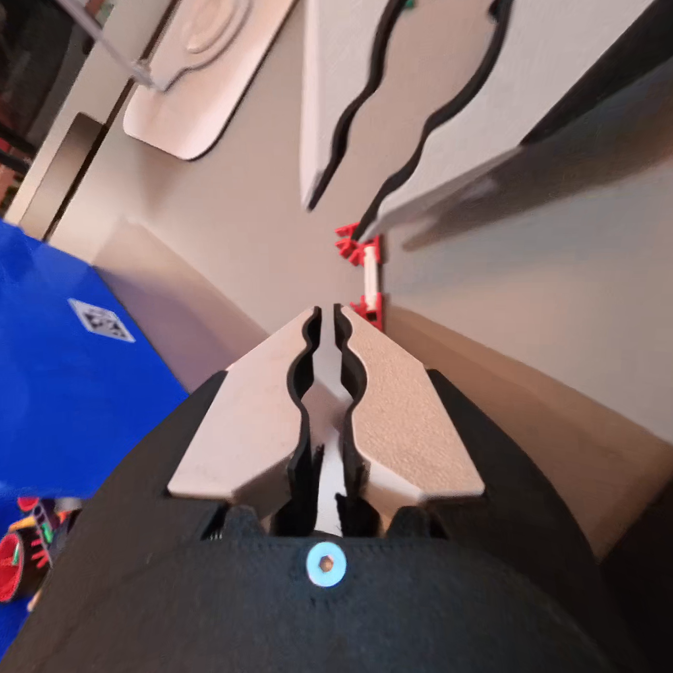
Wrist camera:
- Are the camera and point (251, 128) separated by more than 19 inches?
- No
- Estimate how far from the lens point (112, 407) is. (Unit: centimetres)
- 13.3 centimetres
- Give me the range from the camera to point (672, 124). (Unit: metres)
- 0.119 metres
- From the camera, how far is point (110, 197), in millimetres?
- 307 millimetres
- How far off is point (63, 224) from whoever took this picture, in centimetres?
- 34.3 centimetres
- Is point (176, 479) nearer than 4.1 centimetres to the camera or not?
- No
